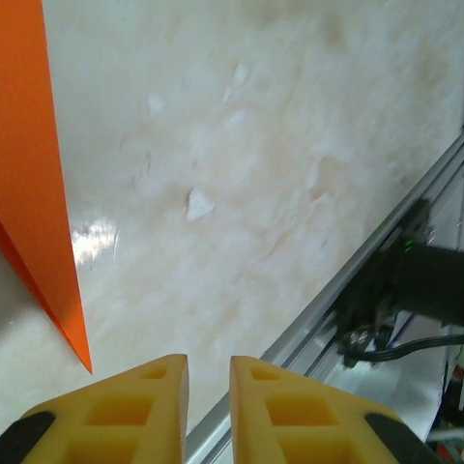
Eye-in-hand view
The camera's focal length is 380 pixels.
Operator: Based on the wrist camera, what up or down move of the end effector aligns it with the paper plane @ column 0, row 145? Answer in meters.
Robot: Up by 0.051 m.
Operator: The paper plane @ column 0, row 145, left or right of the fingertips, and how much? Answer in meters.
Robot: Left by 0.052 m.
Operator: Report the distance the paper plane @ column 0, row 145 lies ahead of the fingertips along the gripper's heading. Answer in meters.
Robot: About 0.024 m.
